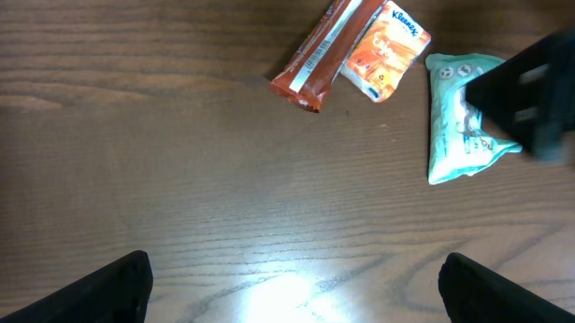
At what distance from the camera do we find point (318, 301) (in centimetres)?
29.2

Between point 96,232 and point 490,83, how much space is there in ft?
1.08

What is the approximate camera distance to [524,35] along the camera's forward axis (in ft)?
1.01

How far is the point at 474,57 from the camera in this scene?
28.5 cm

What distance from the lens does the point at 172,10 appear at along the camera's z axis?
27.4 cm

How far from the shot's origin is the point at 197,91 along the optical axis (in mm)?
278

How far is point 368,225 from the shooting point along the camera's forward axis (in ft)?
0.97

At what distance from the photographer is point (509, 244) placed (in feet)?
1.02

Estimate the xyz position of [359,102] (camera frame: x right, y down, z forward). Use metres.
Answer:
(0.070, -0.057, 0.292)

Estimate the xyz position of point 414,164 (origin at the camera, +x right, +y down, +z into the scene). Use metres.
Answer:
(0.126, 0.003, 0.299)

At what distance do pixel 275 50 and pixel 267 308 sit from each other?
0.799 ft

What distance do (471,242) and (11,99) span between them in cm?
44.9

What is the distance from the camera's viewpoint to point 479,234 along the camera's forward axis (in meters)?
0.31

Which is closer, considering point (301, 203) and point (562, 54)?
point (562, 54)

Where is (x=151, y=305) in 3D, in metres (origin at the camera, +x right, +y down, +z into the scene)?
(-0.124, 0.132, 0.277)

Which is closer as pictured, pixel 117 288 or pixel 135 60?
pixel 117 288

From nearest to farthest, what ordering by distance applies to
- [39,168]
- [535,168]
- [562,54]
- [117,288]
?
[117,288] < [562,54] < [39,168] < [535,168]

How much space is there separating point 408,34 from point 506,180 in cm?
18.5

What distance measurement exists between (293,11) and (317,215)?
0.19 metres

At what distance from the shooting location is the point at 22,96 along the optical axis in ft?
0.87

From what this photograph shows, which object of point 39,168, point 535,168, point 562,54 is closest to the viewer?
point 562,54

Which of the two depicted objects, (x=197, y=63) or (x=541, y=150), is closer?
(x=541, y=150)

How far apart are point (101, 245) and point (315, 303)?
0.20 metres
